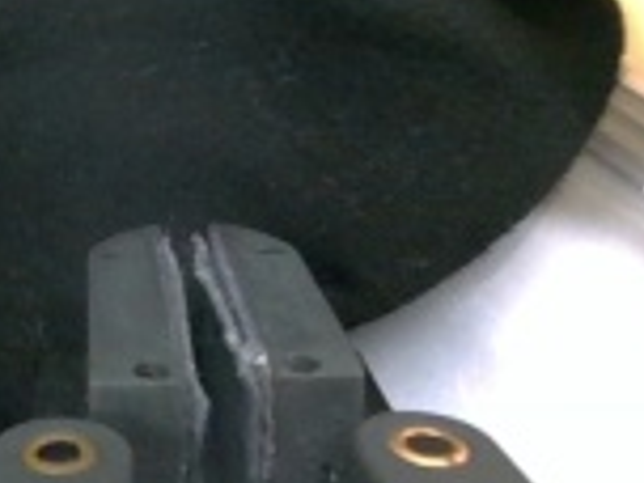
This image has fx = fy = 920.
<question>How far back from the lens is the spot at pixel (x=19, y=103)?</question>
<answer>12.0 centimetres.</answer>
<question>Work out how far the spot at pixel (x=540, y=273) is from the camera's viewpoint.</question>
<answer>13.2 centimetres.</answer>
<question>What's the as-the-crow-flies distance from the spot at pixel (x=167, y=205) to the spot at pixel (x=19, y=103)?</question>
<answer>2.8 centimetres.</answer>
